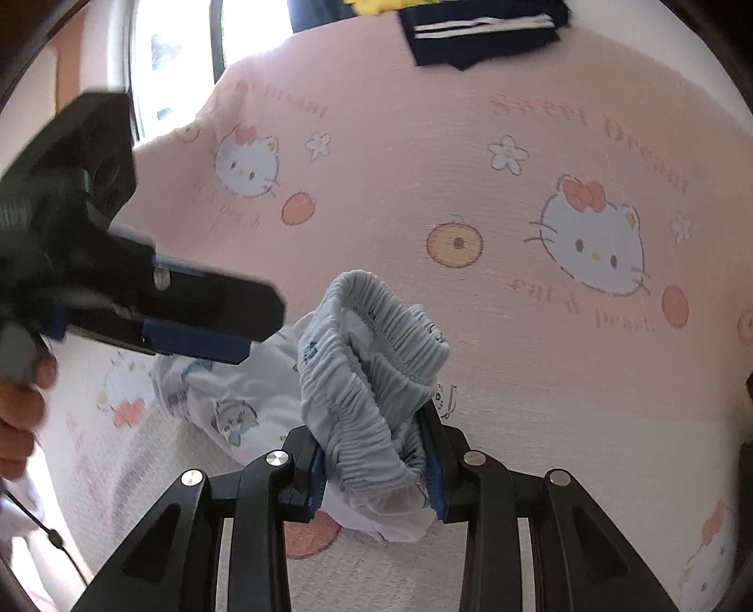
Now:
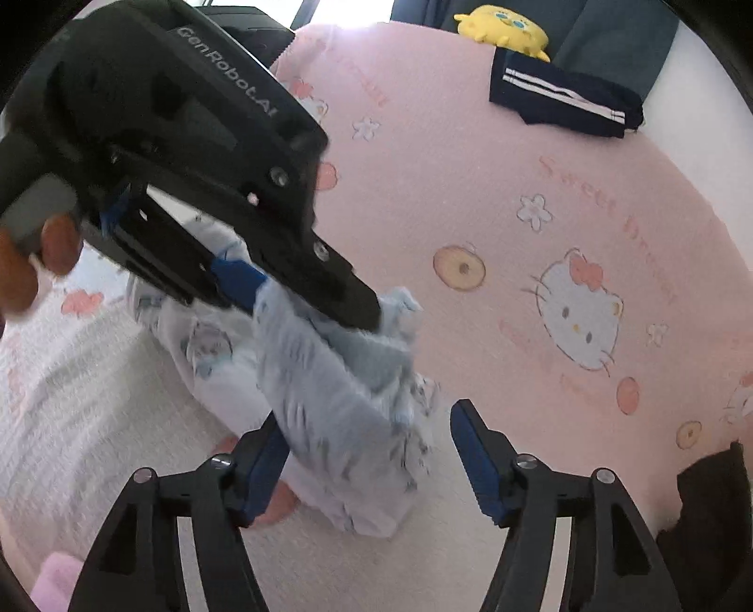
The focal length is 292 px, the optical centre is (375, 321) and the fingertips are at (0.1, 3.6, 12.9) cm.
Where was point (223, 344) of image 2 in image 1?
[247, 411]
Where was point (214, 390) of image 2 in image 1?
[248, 452]
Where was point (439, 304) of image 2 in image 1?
[444, 289]
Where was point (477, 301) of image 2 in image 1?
[482, 270]
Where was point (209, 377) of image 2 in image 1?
[240, 443]
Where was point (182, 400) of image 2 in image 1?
[228, 467]
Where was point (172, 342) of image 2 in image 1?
[205, 423]
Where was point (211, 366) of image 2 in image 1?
[239, 434]
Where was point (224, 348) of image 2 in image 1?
[248, 414]
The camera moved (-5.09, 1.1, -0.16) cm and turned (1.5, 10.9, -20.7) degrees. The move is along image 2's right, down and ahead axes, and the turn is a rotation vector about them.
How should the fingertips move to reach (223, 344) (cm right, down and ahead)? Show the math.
Same point in image 1: (247, 411)
Lens distortion: too large to triangulate
Depth ≈ 15.4 cm
Right of the camera ≈ -8.9 cm
Down from the camera ≈ 1.4 cm
From the fingertips = (right, down, depth) - fingertips = (-8.9, 1.4, 15.4) - (0.1, 3.6, 12.9) = (-9.0, -2.2, 2.5) cm
If I closed now, would that point be between the fingertips? no
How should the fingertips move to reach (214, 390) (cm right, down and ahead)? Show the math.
Same point in image 1: (248, 452)
Lens distortion: too large to triangulate
Depth ≈ 14.2 cm
Right of the camera ≈ -9.0 cm
Down from the camera ≈ 3.8 cm
From the fingertips = (right, down, depth) - fingertips = (-9.0, 3.8, 14.2) - (0.1, 3.6, 12.9) = (-9.1, 0.2, 1.3) cm
If I closed now, would that point be between the fingertips? no
